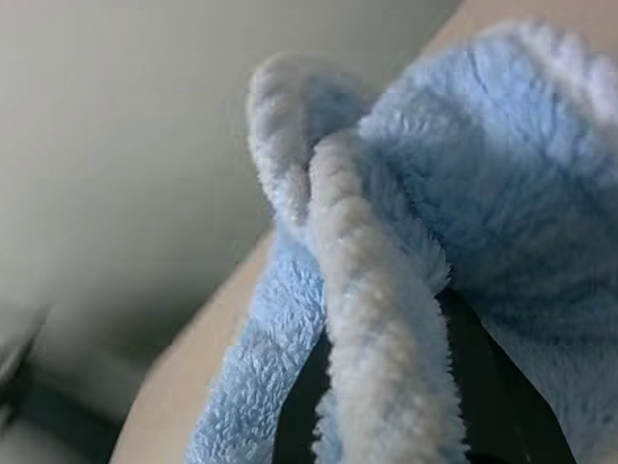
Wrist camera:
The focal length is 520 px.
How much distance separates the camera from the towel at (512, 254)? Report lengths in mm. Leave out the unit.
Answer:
77
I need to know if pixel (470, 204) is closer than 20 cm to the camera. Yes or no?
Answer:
Yes
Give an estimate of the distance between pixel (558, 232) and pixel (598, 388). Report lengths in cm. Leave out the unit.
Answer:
3.3
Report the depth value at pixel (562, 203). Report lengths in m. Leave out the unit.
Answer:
0.072
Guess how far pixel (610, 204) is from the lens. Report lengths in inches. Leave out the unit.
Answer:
2.7
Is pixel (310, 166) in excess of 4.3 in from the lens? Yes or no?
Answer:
No
